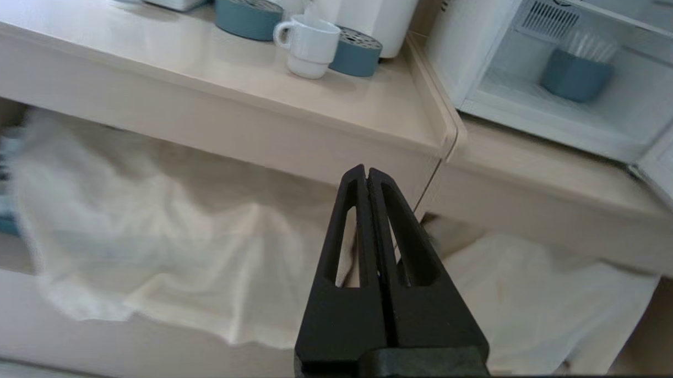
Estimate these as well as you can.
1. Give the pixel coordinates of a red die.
This image doesn't seem to have a red die in it.
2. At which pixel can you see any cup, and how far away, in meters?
309,44, 0.506 metres
